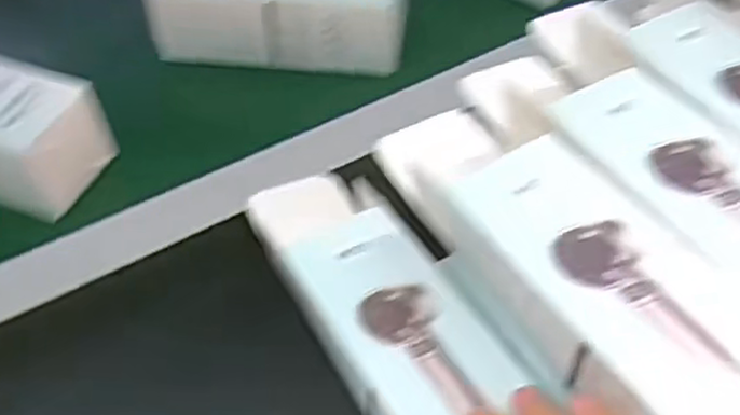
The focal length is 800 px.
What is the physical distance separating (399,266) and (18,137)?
228 mm

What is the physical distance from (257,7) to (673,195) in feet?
1.011

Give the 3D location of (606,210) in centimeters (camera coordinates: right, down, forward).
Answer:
(9.3, 0.1, 31.2)

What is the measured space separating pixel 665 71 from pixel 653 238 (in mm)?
95

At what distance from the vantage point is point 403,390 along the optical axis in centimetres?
33.7

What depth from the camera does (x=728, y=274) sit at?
0.292 m

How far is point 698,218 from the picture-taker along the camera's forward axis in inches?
12.16

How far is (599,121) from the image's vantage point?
0.340 metres

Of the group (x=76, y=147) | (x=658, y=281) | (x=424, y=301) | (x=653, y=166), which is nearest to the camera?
(x=658, y=281)

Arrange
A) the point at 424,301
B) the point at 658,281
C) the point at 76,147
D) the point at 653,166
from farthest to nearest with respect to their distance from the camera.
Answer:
the point at 76,147
the point at 424,301
the point at 653,166
the point at 658,281

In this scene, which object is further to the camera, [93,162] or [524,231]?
[93,162]

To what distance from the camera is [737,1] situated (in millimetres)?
485

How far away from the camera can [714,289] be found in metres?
0.289

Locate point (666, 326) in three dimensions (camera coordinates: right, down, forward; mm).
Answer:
(104, 42, 280)

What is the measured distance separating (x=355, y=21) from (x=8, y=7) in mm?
550

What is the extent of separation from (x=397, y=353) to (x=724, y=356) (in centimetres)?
13.1

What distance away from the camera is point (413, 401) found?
33.4 centimetres

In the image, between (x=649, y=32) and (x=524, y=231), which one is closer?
(x=524, y=231)

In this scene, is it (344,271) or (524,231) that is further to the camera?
(344,271)

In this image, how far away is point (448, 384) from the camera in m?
0.336

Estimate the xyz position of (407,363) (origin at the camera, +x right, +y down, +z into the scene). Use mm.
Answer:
(16, 67, 341)

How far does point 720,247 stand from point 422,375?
0.424 ft

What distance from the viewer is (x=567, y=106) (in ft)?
1.149
